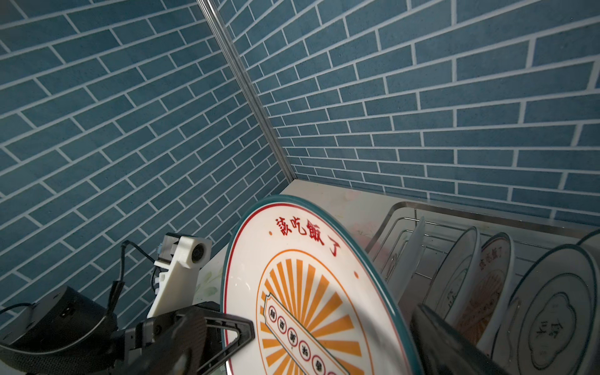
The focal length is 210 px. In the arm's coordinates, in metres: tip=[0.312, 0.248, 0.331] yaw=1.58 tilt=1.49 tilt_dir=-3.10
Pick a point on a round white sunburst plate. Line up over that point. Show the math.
Round white sunburst plate: at (303, 283)
Where the gripper would land: (337, 367)
Gap right in the image ≈ -0.013 m
Gap up in the image ≈ 0.043 m
Image right, in the arm's axes = (cos(yaw), sin(yaw)) = (cos(1.58), sin(1.58)) = (-0.009, 1.000)
Image up, in the arm's axes = (-sin(yaw), cos(yaw)) = (-1.000, -0.009)
Move = gap right * image right + gap up * image up = -0.013 * (-0.009, 1.000) + 0.043 * (-1.000, -0.009) = (-0.043, -0.013) m
Target = tip + move = (0.312, 0.248) + (-0.043, -0.013) = (0.269, 0.235) m
Distance to move = sqrt((-0.043)^2 + (-0.013)^2) = 0.045 m
Lined up to begin with (within 0.02 m)? 0.045 >= 0.02, so no
